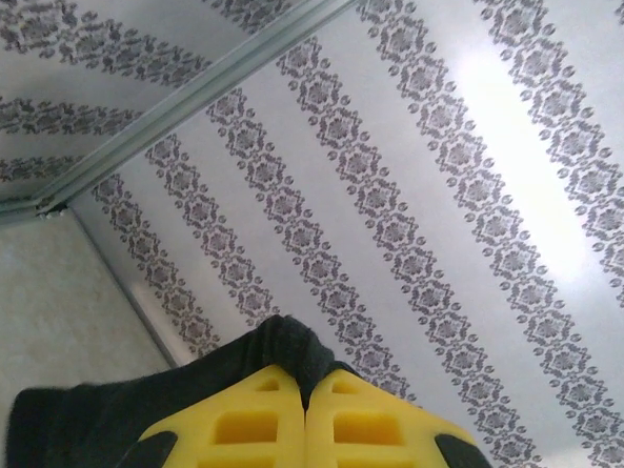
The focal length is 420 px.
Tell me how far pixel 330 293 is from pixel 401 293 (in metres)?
0.114

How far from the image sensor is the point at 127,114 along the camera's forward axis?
1.977ft

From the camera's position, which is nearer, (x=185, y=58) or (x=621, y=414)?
(x=185, y=58)

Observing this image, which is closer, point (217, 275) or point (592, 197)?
point (592, 197)

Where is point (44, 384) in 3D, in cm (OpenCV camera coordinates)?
(-35.8, 20.1, 53.7)

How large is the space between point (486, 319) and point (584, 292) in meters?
0.142

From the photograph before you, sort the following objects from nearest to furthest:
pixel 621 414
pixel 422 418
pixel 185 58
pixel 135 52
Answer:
pixel 422 418
pixel 135 52
pixel 185 58
pixel 621 414

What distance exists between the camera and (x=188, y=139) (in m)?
0.674

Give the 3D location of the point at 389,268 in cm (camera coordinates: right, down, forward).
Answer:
(12.3, 5.5, 66.1)

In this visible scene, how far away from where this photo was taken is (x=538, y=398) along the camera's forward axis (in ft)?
2.175

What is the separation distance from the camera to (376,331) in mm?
691

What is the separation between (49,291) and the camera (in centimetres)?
60.6

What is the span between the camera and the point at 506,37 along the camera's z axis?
1.816 feet

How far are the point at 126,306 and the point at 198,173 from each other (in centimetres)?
27.4

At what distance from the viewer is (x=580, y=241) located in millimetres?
597

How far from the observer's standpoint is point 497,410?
681 mm

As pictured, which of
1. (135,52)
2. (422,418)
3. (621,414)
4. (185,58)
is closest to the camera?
(422,418)

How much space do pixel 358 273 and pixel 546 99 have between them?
1.190 feet

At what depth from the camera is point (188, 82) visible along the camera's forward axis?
0.608 metres

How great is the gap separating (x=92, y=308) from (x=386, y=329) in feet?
1.585

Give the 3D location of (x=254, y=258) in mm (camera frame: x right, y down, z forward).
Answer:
(-98, 41, 702)

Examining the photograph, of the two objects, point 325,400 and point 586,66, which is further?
point 586,66

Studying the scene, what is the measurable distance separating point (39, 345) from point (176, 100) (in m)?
0.402
